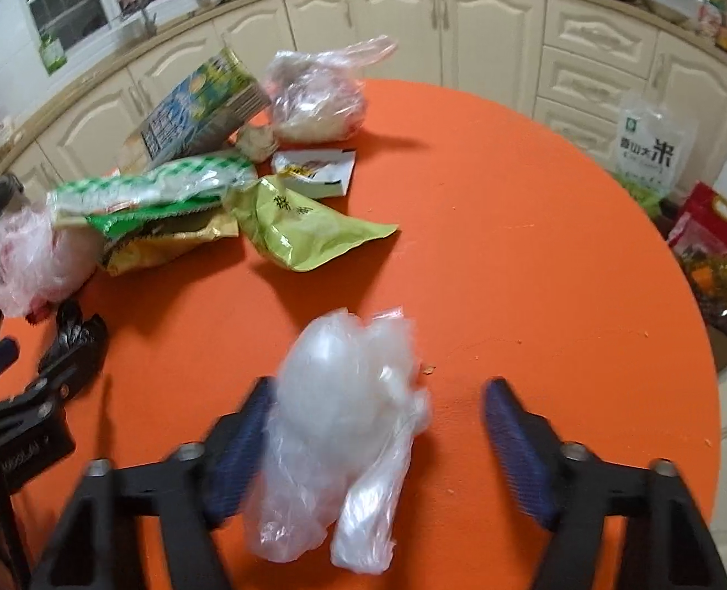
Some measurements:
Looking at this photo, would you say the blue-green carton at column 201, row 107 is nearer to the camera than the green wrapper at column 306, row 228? No.
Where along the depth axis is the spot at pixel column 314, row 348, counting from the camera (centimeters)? Approx. 9.6 centimeters.
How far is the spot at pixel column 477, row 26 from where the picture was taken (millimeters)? Approx. 935 millimeters.
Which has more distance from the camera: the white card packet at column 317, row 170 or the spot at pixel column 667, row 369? The white card packet at column 317, row 170.
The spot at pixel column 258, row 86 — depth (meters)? Approx. 0.192 meters.
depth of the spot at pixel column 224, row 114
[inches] Approx. 7.7 inches.
